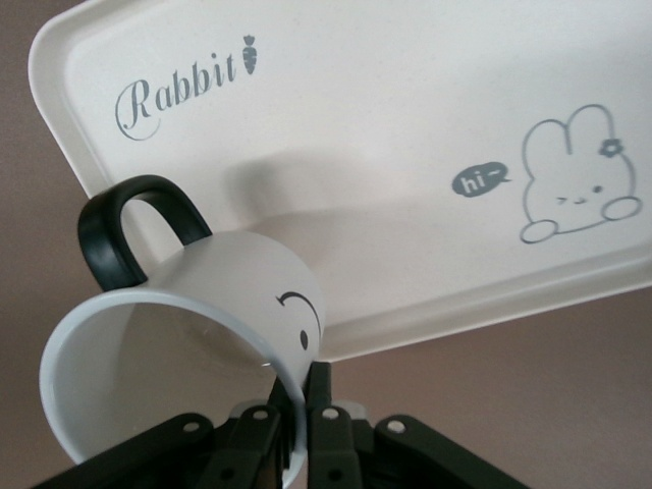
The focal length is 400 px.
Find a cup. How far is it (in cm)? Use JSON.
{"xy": [196, 336], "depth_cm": 21.2}
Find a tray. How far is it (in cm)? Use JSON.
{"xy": [446, 153], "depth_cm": 19.9}
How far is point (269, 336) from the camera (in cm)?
12.6
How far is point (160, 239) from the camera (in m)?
0.23
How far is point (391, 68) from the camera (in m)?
0.19
